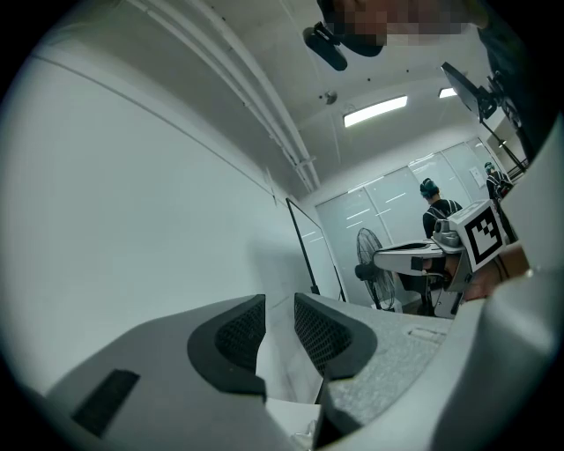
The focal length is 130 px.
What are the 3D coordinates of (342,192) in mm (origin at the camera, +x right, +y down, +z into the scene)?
(1203, -694, 2494)

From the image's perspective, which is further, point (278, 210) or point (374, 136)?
point (374, 136)

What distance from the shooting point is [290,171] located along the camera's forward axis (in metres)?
2.786

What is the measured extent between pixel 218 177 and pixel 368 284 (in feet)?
5.098

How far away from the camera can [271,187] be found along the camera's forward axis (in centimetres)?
167.0

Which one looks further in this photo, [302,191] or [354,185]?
[302,191]

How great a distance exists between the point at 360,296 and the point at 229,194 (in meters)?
2.635

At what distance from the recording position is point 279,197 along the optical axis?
181.9cm

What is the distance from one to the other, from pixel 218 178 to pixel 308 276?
1462 millimetres

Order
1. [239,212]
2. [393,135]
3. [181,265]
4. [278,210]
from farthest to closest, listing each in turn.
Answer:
[393,135]
[278,210]
[239,212]
[181,265]

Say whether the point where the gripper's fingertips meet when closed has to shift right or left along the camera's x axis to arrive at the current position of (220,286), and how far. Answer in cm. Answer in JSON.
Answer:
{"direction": "left", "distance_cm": 28.2}

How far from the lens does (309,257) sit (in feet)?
2.603

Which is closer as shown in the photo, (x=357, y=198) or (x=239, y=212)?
(x=239, y=212)

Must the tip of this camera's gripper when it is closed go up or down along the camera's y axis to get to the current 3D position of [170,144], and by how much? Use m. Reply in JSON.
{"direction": "up", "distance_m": 0.486}

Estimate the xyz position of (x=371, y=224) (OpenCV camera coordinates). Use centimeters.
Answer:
(166.6, -5.1, 222.1)

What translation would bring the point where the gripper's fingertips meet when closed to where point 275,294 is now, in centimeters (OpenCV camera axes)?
(-5.7, 41.4, 74.5)

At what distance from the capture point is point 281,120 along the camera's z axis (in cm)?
130.0

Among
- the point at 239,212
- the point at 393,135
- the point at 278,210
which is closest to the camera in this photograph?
the point at 239,212

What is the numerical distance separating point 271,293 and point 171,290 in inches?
24.15

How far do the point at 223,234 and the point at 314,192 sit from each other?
2419mm

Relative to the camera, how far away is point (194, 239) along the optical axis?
0.510 meters

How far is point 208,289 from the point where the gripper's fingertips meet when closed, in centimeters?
51.9

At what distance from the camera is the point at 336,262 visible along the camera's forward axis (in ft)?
7.878

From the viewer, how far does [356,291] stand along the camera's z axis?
2126 millimetres

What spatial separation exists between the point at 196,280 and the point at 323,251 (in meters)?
1.224

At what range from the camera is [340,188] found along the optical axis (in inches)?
99.11

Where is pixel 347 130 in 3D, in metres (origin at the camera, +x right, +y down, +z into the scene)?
(1.317, -1.950, 2.184)
